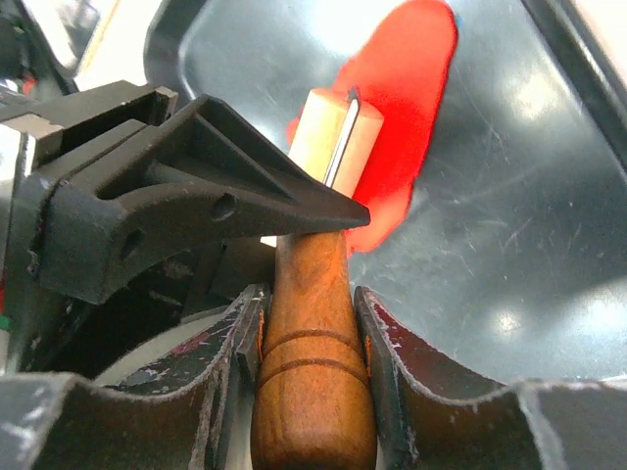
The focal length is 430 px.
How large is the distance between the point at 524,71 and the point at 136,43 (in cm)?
30.7

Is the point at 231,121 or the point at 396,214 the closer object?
the point at 231,121

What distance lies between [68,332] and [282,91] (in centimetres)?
20.4

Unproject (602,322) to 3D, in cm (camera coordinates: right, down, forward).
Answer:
(13.5, 4.1, 19.2)

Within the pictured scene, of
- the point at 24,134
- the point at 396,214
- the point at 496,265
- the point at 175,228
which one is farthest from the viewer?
the point at 396,214

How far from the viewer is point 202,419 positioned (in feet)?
0.210

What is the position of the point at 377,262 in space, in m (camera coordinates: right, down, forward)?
(0.040, 0.017, 0.262)

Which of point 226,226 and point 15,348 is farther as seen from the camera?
point 226,226

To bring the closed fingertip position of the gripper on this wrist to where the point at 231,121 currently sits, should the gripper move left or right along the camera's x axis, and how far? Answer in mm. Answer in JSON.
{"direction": "left", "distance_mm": 29}

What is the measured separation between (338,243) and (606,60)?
119mm

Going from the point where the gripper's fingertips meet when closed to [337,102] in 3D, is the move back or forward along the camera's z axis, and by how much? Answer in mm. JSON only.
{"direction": "forward", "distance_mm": 43}

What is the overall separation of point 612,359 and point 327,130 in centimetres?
17.1

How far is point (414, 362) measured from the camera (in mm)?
82

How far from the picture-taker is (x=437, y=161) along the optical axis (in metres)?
0.222

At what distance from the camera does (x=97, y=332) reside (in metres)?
0.122

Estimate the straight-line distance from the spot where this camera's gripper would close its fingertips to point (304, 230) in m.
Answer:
0.023

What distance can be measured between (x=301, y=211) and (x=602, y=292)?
0.148m

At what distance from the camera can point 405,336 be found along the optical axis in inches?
3.86

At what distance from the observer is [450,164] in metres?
0.218

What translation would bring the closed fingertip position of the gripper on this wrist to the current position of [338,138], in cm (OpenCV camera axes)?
(1.2, -6.4, 4.0)

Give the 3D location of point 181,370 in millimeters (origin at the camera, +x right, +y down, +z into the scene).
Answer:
(-24, 25, 79)

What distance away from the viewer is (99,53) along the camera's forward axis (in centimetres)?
39.2

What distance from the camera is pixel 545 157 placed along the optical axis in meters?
0.190

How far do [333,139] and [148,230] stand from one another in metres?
0.118

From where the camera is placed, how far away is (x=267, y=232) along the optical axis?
13.6 centimetres

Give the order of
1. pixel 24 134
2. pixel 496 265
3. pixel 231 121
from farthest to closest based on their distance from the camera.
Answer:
pixel 496 265 > pixel 231 121 > pixel 24 134

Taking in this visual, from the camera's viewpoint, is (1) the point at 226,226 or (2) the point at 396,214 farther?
(2) the point at 396,214
